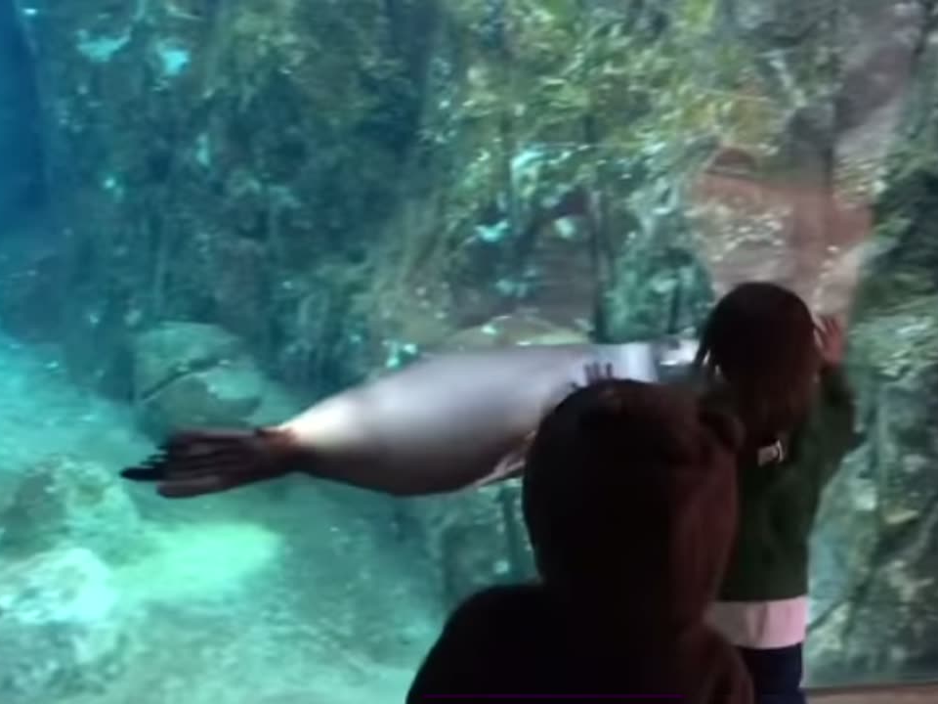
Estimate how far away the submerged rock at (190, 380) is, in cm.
394.9
